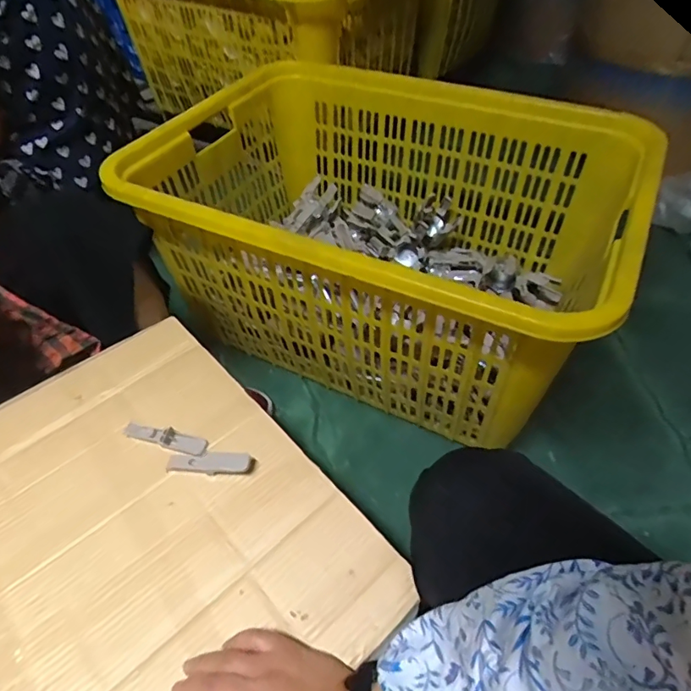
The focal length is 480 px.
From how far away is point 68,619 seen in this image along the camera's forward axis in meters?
0.44

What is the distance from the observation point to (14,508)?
20.46 inches

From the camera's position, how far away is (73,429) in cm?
58.0

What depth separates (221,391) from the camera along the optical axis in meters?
0.61

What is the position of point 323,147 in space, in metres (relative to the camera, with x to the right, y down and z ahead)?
(-0.056, -0.493, 1.194)

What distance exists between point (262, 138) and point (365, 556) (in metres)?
0.97

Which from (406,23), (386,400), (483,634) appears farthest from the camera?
(406,23)

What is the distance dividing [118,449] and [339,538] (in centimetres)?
27.8

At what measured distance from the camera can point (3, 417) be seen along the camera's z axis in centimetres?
60.1

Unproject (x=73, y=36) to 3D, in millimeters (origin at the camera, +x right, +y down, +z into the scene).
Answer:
(-505, -572, 887)

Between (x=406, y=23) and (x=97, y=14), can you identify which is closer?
(x=97, y=14)

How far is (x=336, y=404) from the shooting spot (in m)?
0.94

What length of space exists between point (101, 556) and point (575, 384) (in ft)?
2.83

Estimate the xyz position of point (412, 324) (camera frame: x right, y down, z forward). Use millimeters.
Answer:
(97, -30, 686)

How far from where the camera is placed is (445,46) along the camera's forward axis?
168.9cm

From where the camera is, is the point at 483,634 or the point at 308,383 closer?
the point at 483,634

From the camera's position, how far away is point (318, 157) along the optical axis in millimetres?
1216

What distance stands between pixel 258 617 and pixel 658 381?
95.8 centimetres

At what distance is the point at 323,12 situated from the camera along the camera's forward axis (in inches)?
42.61

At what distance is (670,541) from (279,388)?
714 mm

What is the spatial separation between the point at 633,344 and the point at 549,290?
20.9 cm

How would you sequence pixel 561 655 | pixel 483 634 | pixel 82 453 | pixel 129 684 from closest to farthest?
1. pixel 561 655
2. pixel 483 634
3. pixel 129 684
4. pixel 82 453

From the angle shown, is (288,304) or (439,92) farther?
(439,92)
